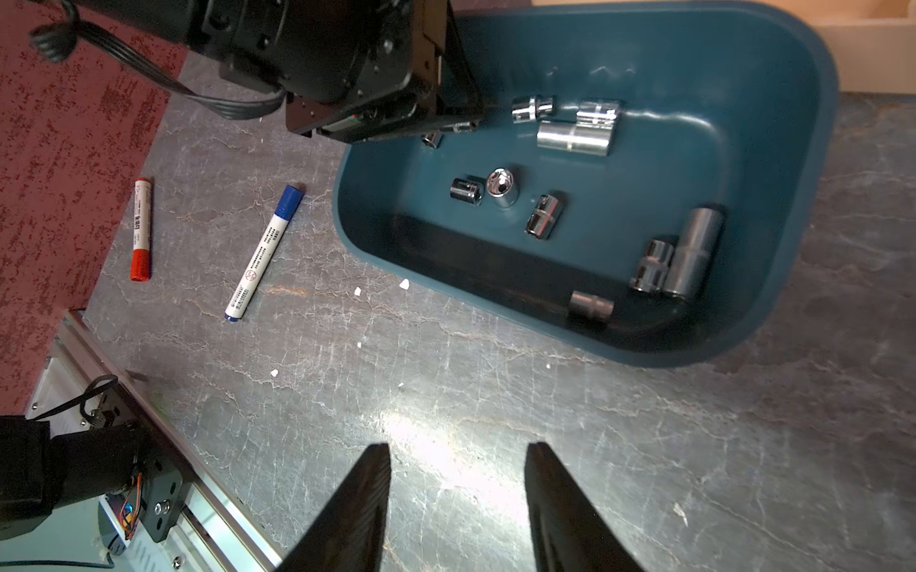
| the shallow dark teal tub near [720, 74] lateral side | Right. |
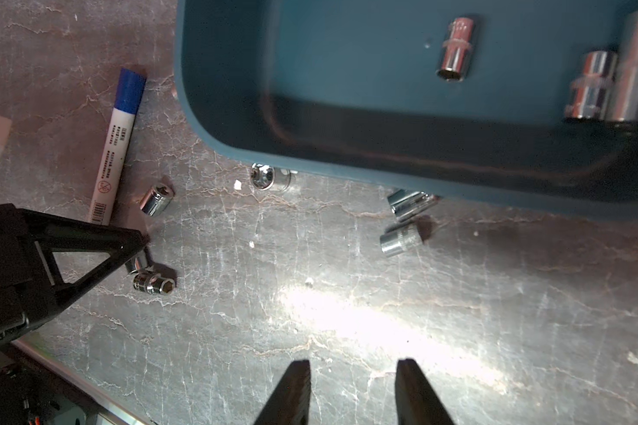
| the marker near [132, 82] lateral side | Left. |
